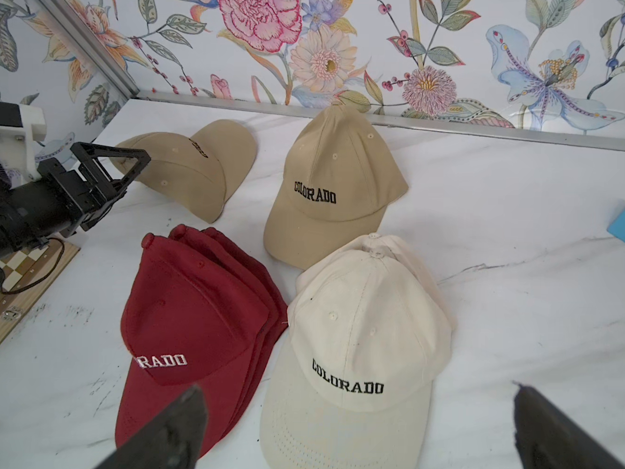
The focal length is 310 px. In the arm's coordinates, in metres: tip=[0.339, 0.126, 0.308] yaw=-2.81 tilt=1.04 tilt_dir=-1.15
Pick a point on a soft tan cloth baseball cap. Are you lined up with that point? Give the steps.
Soft tan cloth baseball cap: at (364, 355)
Where the gripper would land if it went straight down: (399, 432)
Gap right in the image ≈ -0.027 m
Gap up in the image ≈ 0.057 m
Image right, in the arm's axes = (cos(yaw), sin(yaw)) = (cos(-2.81), sin(-2.81)) = (-0.946, -0.326)
Image up, in the arm's axes = (-sin(yaw), cos(yaw)) = (0.326, -0.946)
Move = gap right · image right + gap up · image up = -0.027 · (-0.946, -0.326) + 0.057 · (0.326, -0.946) = (0.044, -0.045) m
Goal = tip + move = (0.339, 0.126) + (0.044, -0.045) = (0.383, 0.081) m
Length of the move = √(0.044² + (-0.045)²) = 0.063 m
Lined up (within 0.02 m)? 0.063 ≥ 0.02, so no
